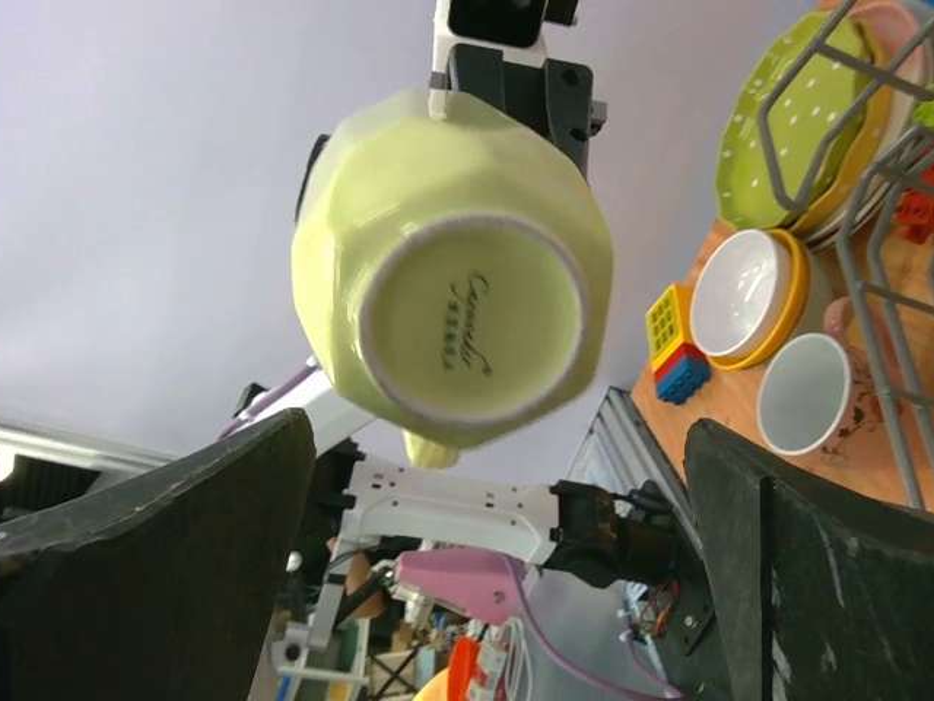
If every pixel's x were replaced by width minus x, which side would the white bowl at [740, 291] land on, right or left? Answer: left
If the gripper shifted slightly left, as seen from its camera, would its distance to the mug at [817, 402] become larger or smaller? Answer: larger
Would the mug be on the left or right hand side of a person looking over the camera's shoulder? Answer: right
